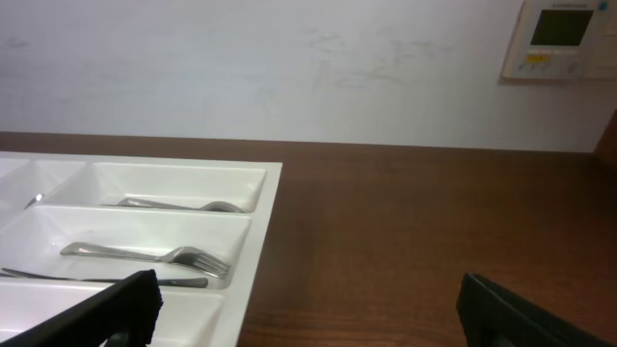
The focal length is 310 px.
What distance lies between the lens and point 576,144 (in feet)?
1.96

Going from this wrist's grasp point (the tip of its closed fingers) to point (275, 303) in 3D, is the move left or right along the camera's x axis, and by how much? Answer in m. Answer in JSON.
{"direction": "left", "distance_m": 0.028}

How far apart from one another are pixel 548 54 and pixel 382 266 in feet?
1.54

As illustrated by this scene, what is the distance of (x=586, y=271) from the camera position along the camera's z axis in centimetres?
33.5

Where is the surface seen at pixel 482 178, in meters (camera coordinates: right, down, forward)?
(0.290, 0.011, 0.510)

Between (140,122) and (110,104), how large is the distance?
0.06 m

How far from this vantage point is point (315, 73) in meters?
0.56

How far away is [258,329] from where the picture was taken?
266 mm

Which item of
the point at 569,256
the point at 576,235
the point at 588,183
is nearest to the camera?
the point at 569,256

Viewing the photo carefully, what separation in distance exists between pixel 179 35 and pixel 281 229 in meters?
0.39

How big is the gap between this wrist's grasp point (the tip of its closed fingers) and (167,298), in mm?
201

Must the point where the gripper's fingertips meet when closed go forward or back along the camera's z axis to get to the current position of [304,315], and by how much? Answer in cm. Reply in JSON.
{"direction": "forward", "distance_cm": 18.4}

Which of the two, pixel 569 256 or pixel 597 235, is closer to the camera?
pixel 569 256

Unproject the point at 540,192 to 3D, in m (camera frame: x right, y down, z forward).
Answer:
(0.360, 0.031, 0.475)

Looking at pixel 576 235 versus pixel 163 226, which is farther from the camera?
pixel 576 235

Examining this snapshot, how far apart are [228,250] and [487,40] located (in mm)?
524

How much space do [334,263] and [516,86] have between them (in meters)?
0.48

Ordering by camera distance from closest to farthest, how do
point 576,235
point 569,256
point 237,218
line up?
point 237,218, point 569,256, point 576,235

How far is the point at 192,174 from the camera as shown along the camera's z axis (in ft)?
1.39

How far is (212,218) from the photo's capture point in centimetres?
33.8

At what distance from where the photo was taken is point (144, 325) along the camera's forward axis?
0.09 m

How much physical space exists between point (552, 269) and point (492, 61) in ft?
1.18

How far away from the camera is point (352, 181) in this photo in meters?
0.49

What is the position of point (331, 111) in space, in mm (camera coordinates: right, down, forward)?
(48, -115, 590)

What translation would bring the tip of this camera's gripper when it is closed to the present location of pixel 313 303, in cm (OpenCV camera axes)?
(0.8, 8.7, 19.6)

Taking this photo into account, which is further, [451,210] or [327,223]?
[451,210]

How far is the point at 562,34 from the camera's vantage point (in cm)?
49.6
